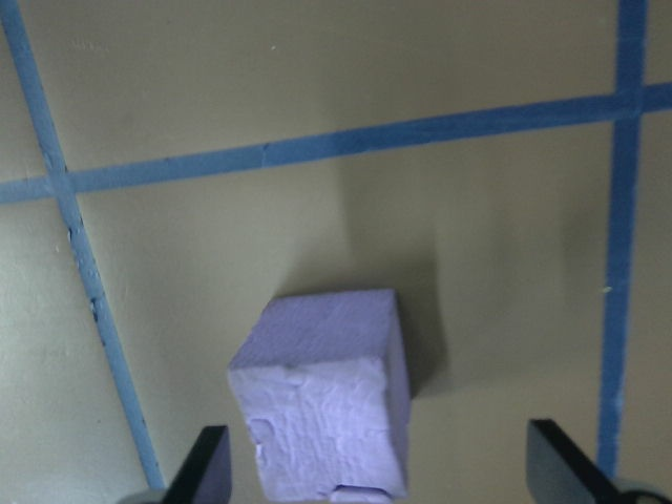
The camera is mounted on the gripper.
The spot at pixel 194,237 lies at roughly 22.1 cm from the camera.
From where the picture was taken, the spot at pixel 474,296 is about 21.2 cm away.
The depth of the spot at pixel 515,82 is 18.2 cm.
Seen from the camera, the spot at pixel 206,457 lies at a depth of 12.4 cm.
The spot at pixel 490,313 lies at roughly 21.4 cm from the camera.
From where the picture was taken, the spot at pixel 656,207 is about 19.0 cm away.
